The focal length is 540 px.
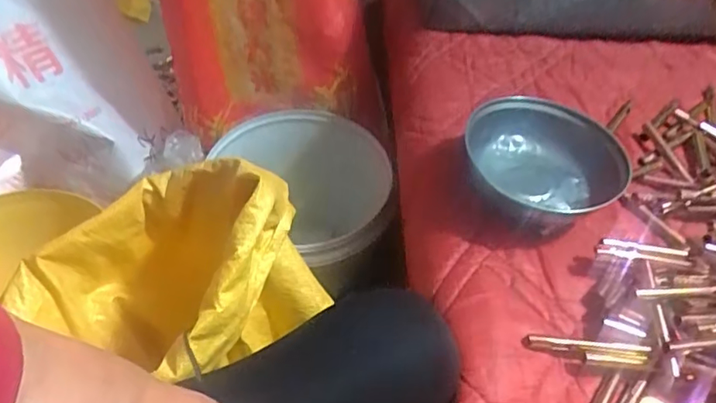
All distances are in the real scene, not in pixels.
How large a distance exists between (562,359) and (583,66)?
37.5 centimetres

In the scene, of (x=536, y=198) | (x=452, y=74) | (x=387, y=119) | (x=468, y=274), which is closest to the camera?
(x=468, y=274)

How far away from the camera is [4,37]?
80.2cm

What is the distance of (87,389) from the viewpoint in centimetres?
27.2

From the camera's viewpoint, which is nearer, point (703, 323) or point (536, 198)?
point (703, 323)

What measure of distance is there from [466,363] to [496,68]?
1.162ft

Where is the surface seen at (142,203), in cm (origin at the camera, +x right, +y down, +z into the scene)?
(-23.6, 0.2, 58.8)

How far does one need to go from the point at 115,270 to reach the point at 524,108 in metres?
0.477

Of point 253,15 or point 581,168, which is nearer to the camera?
point 581,168

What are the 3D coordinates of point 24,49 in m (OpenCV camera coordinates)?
(-0.515, -0.234, 0.829)

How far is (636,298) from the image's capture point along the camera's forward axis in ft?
1.309

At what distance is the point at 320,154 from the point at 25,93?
1.511 feet

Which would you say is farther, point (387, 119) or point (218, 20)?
point (387, 119)

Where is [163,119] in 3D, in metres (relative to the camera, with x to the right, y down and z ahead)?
(-0.364, -0.153, 1.008)

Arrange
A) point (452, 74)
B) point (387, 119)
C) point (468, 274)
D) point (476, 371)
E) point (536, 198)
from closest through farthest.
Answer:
1. point (476, 371)
2. point (468, 274)
3. point (536, 198)
4. point (452, 74)
5. point (387, 119)

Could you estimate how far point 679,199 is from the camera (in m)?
0.476

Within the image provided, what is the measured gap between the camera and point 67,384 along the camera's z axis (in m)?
0.266

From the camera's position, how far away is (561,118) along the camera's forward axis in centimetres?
50.1

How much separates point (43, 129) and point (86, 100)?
0.090 metres

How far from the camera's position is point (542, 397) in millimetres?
375

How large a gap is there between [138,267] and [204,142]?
1.019 feet

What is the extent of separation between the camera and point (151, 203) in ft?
1.935

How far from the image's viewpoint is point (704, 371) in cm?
37.3
